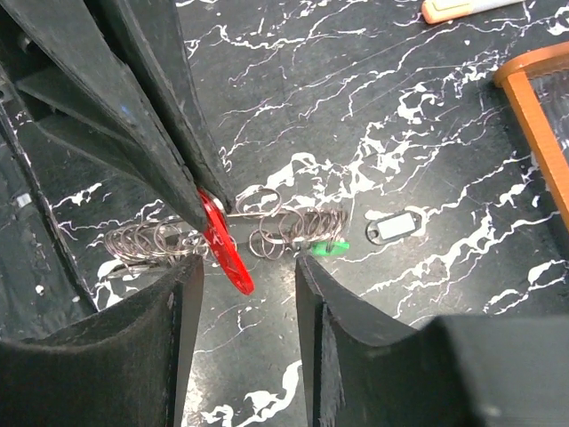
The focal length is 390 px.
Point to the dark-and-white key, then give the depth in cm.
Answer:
[393, 227], 33.2 cm

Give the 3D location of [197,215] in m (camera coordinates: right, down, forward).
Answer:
(-0.031, 0.001, 0.135)

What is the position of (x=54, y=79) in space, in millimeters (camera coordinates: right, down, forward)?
(-78, -46, 127)

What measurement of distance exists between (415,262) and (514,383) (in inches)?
12.45

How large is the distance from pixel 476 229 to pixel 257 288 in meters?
0.199

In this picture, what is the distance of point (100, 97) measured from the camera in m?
0.106

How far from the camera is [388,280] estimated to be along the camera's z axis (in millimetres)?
326

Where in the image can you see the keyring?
[294,227]

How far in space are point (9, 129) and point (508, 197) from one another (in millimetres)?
441

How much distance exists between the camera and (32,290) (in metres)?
0.293

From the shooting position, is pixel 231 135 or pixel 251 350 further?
pixel 231 135

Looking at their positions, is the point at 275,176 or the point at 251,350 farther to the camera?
the point at 275,176

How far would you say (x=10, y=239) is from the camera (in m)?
0.298

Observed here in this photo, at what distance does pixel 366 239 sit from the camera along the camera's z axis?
0.331 meters

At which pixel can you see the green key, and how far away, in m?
[328, 248], 0.325 m

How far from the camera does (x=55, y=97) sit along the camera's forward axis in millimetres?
126

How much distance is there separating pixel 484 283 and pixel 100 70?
33.5 cm

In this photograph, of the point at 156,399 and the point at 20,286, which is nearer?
the point at 156,399

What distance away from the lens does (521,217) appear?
1.157ft

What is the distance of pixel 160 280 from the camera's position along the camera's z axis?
0.115 meters
